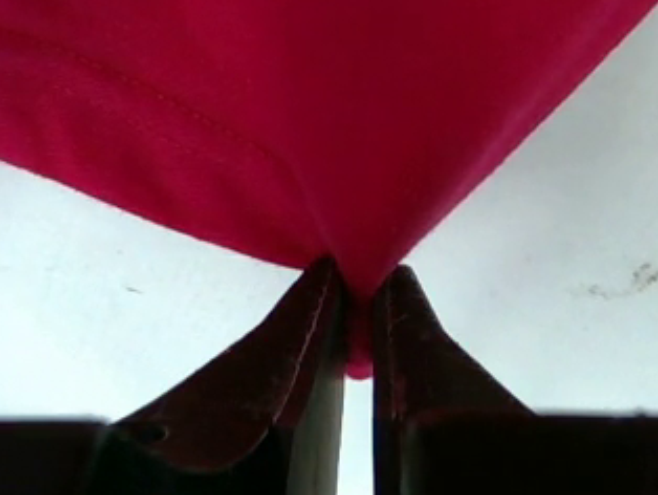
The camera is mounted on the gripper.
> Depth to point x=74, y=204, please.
7.1 inches, roughly.
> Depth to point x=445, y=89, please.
4.7 inches, roughly.
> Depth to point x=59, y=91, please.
5.2 inches, roughly.
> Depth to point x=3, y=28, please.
4.9 inches, roughly.
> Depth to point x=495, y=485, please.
1.6 inches, roughly.
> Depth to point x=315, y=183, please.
5.2 inches, roughly.
